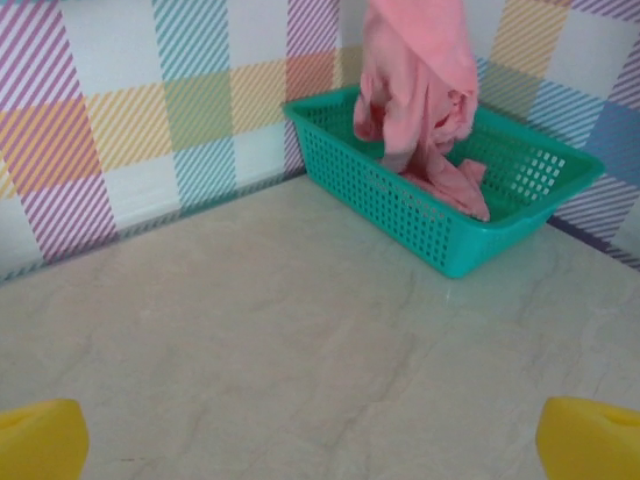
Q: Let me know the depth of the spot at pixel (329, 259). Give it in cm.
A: 54.3
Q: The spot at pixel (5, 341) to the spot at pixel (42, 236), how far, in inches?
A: 5.3
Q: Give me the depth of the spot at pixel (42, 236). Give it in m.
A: 0.500
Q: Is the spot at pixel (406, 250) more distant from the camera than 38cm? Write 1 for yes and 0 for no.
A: 1
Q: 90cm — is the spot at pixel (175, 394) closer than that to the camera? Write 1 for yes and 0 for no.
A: 1
